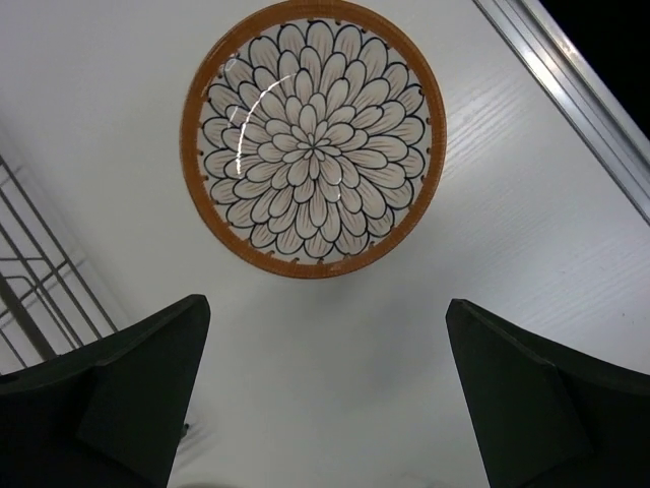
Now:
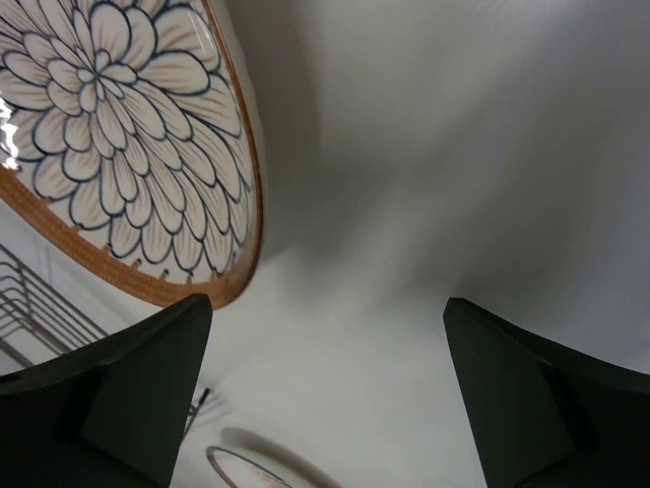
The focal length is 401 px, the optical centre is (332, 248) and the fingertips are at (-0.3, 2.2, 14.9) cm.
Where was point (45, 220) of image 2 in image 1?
[206, 213]
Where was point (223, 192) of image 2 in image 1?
[364, 216]
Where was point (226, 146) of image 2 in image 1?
[381, 194]
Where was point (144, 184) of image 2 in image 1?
[296, 208]
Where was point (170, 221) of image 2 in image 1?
[305, 231]
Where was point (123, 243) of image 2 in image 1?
[260, 240]
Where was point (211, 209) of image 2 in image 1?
[347, 225]
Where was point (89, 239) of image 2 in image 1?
[234, 233]
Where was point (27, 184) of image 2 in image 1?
[207, 189]
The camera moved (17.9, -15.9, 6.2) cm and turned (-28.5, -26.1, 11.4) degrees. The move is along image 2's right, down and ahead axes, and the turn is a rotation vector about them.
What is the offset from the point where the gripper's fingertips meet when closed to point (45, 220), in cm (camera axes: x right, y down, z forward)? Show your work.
Same point in image 1: (206, 213)
Lens distortion: small
Without the rotation = (206, 213) rotated by (28.5, 26.1, -11.4) degrees = (363, 0)
Parallax in x = 363 - 45 = 318 px
Pixels from centre = 363 - 332 = 31 px
Depth = (focal length * move right - pixels from centre * move ahead) / parallax = (401 * 17.9 - 31 * 6.2) / 318 = (7177.9 - 192.2) / 318 = 6985.7 / 318 = 22.0 cm
Right of the camera ≈ -16.0 cm
Down from the camera ≈ -1.6 cm
From the fingertips = (right, down, depth) - fingertips = (-16.0, -1.6, 22.0) - (-0.3, 2.2, 14.9) = (-15.7, -3.8, 7.1) cm
If I closed now, would that point be between the fingertips? no
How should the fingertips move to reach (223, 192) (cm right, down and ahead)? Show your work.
Same point in image 1: (364, 216)
Lens distortion: small
Without the rotation = (364, 216) rotated by (28.5, 26.1, -11.4) degrees = (568, -76)
Parallax in x = 568 - 223 = 345 px
Pixels from centre = 568 - 332 = 236 px
Depth = (focal length * move right - pixels from centre * move ahead) / parallax = (401 * 17.9 - 236 * 6.2) / 345 = (7177.9 - 1463.2) / 345 = 5714.7 / 345 = 16.6 cm
Right of the camera = (x - centre x) * depth / focal length = (223 - 332) * 16.6 / 401 = -4.5 cm
Down from the camera = (y - centre y) * depth / focal length = (192 - 248) * 16.6 / 401 = -2.3 cm
From the fingertips = (right, down, depth) - fingertips = (-4.5, -2.3, 16.6) - (-0.3, 2.2, 14.9) = (-4.2, -4.5, 1.7) cm
If I closed now, would that point be between the fingertips? no
